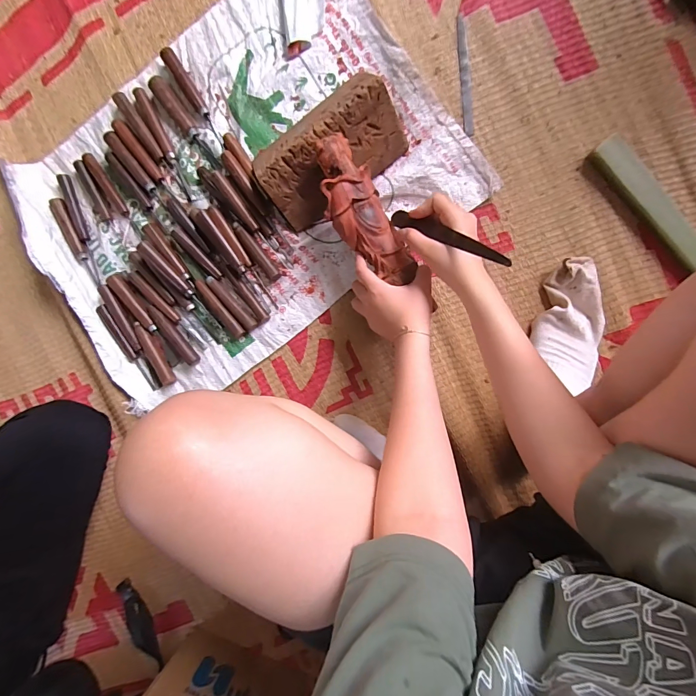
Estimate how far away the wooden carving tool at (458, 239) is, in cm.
41.9
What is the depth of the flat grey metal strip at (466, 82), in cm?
52.0
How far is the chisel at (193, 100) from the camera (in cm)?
55.4
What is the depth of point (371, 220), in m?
0.46
